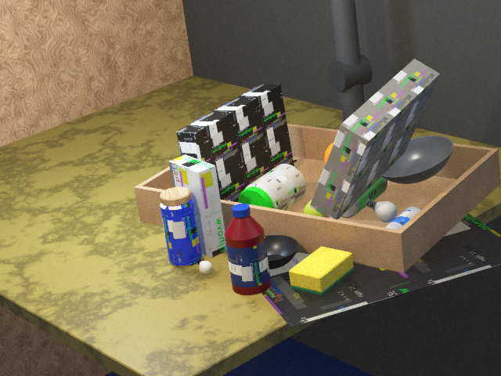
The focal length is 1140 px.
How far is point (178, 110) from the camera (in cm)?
292.5
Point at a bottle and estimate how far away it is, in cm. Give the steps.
Pixel: (246, 253)
Endpoints: (240, 203), (253, 294)
Span in pixels = sqrt((253 - 240)^2 + (294 - 203)^2) = 92 px
Real span ≈ 15.9 cm
Distance = focal length * real span / span in pixels = 1140 * 15.9 / 92 = 197.0 cm
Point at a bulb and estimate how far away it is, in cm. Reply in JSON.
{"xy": [204, 265], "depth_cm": 203.7}
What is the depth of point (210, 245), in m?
2.098
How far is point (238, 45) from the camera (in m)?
2.987
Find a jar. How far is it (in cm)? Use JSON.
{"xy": [275, 189], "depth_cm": 218.4}
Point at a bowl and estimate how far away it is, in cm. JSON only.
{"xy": [420, 160], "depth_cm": 225.3}
